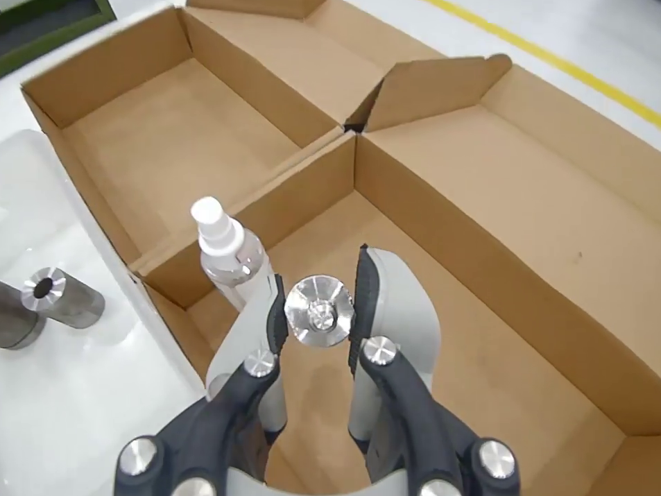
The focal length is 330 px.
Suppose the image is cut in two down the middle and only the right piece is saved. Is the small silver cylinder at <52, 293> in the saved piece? no
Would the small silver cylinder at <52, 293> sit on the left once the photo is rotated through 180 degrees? no
